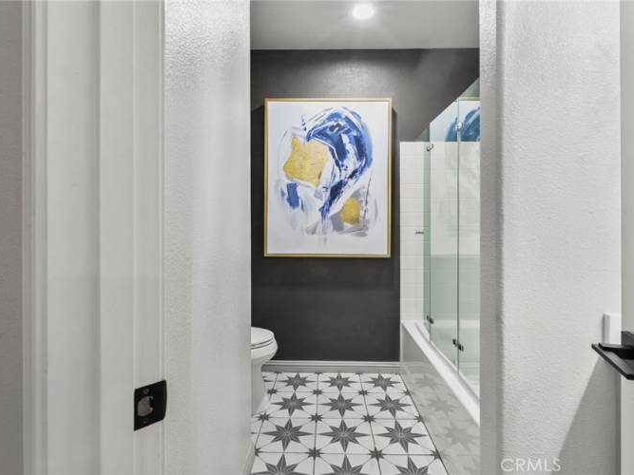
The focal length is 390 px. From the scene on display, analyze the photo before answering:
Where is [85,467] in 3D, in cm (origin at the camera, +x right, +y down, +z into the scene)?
(-28, 28, 47)

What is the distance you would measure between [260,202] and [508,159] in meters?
2.14

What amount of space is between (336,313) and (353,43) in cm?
197

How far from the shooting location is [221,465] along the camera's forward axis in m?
1.28

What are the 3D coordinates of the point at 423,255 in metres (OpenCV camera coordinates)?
(0.77, 0.13, 2.84)

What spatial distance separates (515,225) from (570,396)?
462 mm

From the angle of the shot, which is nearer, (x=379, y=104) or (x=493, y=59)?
(x=493, y=59)

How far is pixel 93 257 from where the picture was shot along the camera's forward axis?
48 centimetres

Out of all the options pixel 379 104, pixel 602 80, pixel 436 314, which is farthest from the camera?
pixel 379 104

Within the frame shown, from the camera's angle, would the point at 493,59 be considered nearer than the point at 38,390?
No

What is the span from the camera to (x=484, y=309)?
113 cm

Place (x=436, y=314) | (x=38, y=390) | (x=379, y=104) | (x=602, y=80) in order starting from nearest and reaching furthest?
(x=38, y=390)
(x=602, y=80)
(x=436, y=314)
(x=379, y=104)

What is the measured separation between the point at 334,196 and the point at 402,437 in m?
1.60

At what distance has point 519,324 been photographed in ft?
3.31

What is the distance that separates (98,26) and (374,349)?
2.76m

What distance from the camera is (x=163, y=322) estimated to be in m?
0.59

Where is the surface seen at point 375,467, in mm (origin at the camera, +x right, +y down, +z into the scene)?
(261, 1019, 1738)

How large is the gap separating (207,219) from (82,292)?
27.2 inches

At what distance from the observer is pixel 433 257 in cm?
248

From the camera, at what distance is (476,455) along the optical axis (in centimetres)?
139

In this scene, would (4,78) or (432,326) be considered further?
(432,326)

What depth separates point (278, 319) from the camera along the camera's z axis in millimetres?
2950

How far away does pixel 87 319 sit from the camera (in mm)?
476
